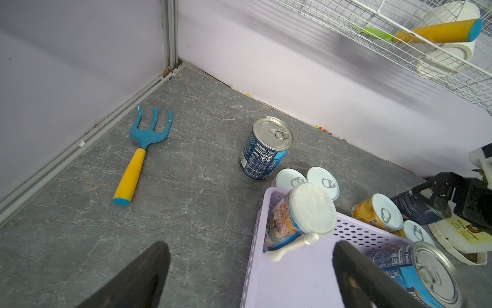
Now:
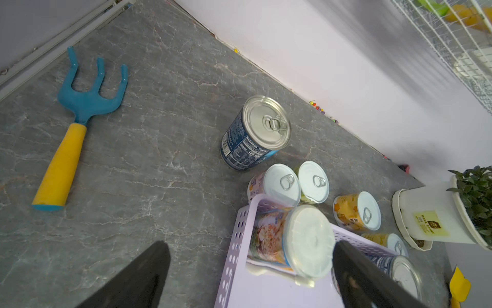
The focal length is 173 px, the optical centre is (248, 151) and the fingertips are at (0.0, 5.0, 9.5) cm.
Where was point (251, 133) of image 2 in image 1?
[260, 141]
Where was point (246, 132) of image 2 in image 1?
[256, 140]
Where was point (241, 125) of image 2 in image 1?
[252, 136]
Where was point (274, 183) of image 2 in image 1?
[285, 183]
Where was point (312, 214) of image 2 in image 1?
[312, 188]
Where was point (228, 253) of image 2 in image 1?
[251, 247]
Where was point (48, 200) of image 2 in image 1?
[122, 195]
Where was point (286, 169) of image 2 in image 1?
[296, 173]
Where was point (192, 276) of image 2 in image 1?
[221, 265]
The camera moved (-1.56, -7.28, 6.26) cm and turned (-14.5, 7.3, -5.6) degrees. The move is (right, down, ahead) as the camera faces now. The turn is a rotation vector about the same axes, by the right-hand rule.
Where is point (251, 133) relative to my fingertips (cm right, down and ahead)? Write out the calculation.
Match in image 1: (260, 141)
Lens distortion: small
With the camera's turn undone = (260, 141) rotated by (14.5, -7.3, 5.6) degrees = (241, 96)
Disparity in y = 96 − 133 = -37 px
Pixels from centre = 96 − 151 = -55 px
Depth = (focal length × move down − pixels from centre × move ahead) / disparity = (173 × (-7.28) − (-55) × 6.26) / (-37) = (-1259.44 − (-344.3)) / (-37) = -915.14 / (-37) = 24.7 cm
Right of the camera ≈ 0.4 cm
Down from the camera ≈ -2.4 cm
From the fingertips = (right, down, depth) − fingertips = (0.4, -2.4, 24.7) − (0.0, 5.0, 9.5) = (0.4, -7.4, 15.2) cm
If I closed now, would that point be between the fingertips? no
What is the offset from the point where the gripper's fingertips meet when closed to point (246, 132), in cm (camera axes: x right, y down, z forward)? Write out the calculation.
Match in image 1: (256, 140)
Lens distortion: small
With the camera's turn undone = (256, 140) rotated by (14.5, -7.3, 5.6) degrees = (237, 94)
Disparity in y = 94 − 132 = -38 px
Pixels from centre = 94 − 151 = -57 px
Depth = (focal length × move down − pixels from centre × move ahead) / disparity = (173 × (-7.28) − (-57) × 6.26) / (-38) = (-1259.44 − (-356.82)) / (-38) = -902.62 / (-38) = 23.8 cm
Right of the camera = (x − centre x) × depth / focal length = (246 − 248) × 23.8 / 173 = -0.3 cm
Down from the camera = (y − centre y) × depth / focal length = (132 − 151) × 23.8 / 173 = -2.6 cm
From the fingertips = (right, down, depth) − fingertips = (-0.3, -2.6, 23.8) − (0.0, 5.0, 9.5) = (-0.3, -7.6, 14.3) cm
If I closed now, would that point be between the fingertips? no
